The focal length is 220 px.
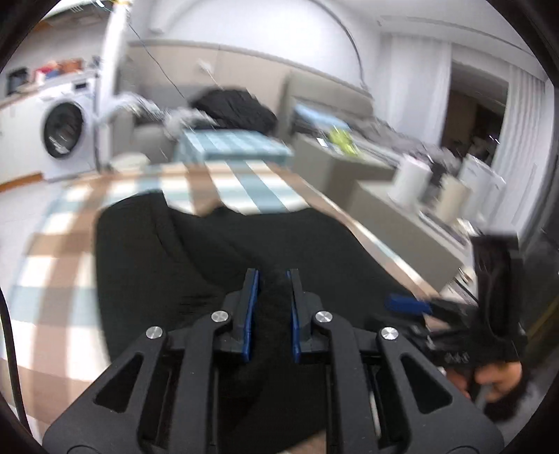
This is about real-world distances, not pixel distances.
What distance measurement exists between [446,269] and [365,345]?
469 millimetres

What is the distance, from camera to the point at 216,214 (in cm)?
40.0

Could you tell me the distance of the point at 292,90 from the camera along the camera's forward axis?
3167 mm

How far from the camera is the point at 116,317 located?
163mm

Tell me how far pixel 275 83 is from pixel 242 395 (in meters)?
3.74

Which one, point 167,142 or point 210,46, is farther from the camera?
point 210,46

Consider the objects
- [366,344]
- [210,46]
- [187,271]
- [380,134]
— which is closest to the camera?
[366,344]

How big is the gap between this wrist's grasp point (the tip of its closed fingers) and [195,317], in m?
0.12

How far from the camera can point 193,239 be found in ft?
0.94

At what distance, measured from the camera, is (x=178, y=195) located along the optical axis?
47.1cm

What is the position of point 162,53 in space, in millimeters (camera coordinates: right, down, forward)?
(-1448, -2187, 1900)

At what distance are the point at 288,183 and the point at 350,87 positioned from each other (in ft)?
13.87

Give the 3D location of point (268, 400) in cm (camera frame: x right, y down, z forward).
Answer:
(-0.5, 16.3, 14.5)

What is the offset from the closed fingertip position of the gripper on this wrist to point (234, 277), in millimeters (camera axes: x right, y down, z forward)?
(-47, 36, 127)

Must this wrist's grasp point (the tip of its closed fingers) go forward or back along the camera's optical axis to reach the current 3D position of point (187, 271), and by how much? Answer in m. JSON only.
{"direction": "forward", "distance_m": 0.107}

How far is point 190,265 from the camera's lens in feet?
0.81

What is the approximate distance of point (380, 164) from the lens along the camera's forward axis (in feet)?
3.57

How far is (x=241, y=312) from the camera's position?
7.9cm

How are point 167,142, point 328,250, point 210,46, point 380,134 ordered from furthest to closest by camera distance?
point 380,134
point 210,46
point 167,142
point 328,250

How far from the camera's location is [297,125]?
3.18 metres

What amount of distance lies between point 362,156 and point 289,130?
97.65 inches

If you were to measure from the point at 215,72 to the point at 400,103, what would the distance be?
3.73 m

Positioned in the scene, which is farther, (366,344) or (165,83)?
(165,83)

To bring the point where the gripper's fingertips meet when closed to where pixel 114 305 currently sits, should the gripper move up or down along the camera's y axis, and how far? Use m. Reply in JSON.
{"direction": "down", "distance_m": 0.057}

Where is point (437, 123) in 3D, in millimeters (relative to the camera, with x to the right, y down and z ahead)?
(3235, -1908, 3010)

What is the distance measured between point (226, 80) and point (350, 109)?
255.1 cm

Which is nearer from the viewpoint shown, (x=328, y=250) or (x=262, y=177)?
(x=328, y=250)
